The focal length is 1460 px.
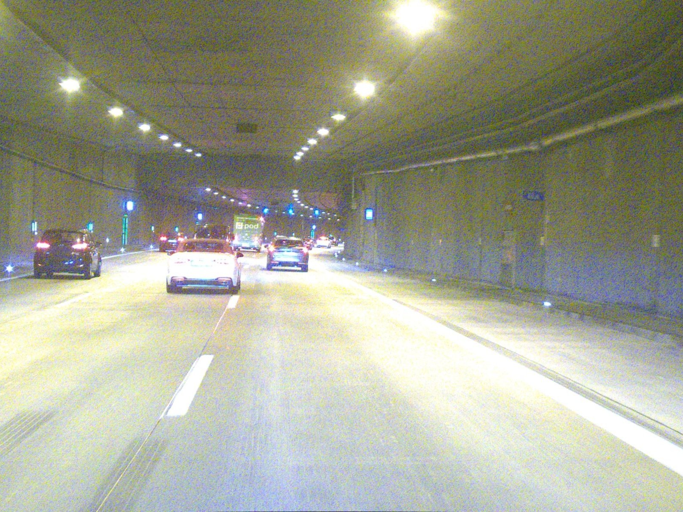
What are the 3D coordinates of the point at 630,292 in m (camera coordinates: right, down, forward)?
(5.48, 0.69, 27.82)

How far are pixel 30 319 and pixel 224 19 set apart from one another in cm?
646

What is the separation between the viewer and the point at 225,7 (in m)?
22.8

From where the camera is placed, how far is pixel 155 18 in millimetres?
23694

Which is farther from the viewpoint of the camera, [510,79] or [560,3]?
[510,79]

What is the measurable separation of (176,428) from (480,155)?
37.6m

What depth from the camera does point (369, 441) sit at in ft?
36.1

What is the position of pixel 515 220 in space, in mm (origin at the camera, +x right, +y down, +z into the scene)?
(4884, -991, 41289)

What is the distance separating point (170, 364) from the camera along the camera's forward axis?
17418 millimetres

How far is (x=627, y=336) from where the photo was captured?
2327 centimetres

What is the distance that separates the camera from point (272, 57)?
28.3 meters

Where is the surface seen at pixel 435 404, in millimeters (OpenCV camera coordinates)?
(860, 1355, 13425)

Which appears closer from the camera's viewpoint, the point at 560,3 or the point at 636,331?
the point at 560,3

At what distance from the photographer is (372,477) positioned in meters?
9.44

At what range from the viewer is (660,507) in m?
8.45

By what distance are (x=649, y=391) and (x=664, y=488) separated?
5714 millimetres

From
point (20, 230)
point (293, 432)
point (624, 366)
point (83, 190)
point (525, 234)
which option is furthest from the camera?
point (83, 190)

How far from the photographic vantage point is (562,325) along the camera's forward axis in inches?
1022

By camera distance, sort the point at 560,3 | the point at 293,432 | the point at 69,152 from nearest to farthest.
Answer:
the point at 293,432
the point at 560,3
the point at 69,152

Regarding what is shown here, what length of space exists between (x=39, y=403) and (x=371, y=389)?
3.39m

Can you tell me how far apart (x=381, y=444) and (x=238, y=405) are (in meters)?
2.66

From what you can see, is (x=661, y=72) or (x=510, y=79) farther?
(x=510, y=79)

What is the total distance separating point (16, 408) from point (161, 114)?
36.5m
